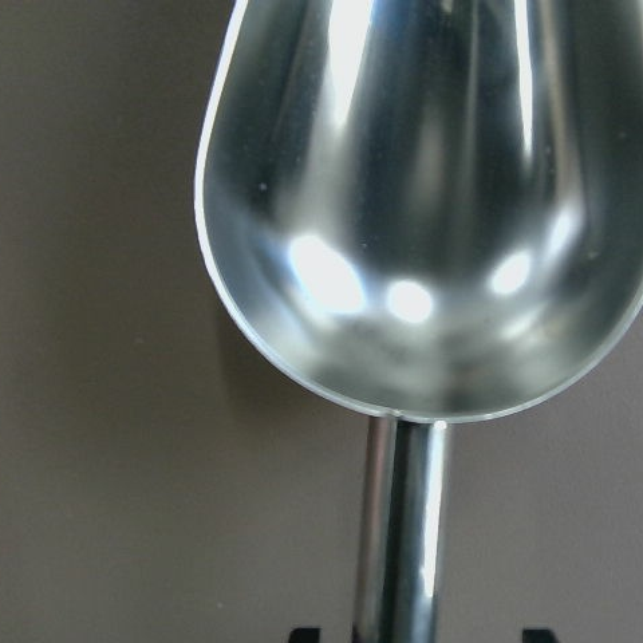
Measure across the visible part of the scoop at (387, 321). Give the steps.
Actual size ≈ 7.9 cm
Endpoints: (235, 321), (631, 321)
Size in pixels = 631 - 235 = 396 px
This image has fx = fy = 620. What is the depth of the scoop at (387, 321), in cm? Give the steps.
Distance = focal length × actual size / size in pixels = 620 × 7.9 / 396 = 12.4 cm
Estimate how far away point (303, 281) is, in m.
0.127
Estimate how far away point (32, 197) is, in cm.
16.8
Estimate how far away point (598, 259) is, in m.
0.127
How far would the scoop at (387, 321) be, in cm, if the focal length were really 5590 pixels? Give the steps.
Distance = focal length × actual size / size in pixels = 5590 × 7.9 / 396 = 111.5 cm
